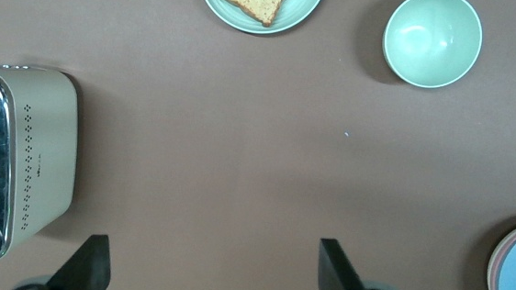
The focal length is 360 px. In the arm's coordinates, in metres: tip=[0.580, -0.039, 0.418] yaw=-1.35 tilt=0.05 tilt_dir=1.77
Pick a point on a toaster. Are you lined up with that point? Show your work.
Toaster: at (5, 161)
Where the gripper would land: (243, 138)
Gap right in the image ≈ -0.281 m
Gap up in the image ≈ -0.002 m
Image right, in the arm's axes = (cos(yaw), sin(yaw)) = (cos(-1.35), sin(-1.35)) = (0.219, -0.976)
Image up, in the arm's axes = (-sin(yaw), cos(yaw)) = (0.976, 0.219)
Move = gap right · image right + gap up · image up = -0.281 · (0.219, -0.976) + (-0.002) · (0.976, 0.219) = (-0.063, 0.274) m
Target = tip + move = (0.580, -0.039) + (-0.063, 0.274) = (0.517, 0.235) m
Length of the move = √((-0.063)² + 0.274²) = 0.281 m
Lined up (within 0.02 m)? 0.281 ≥ 0.02, so no
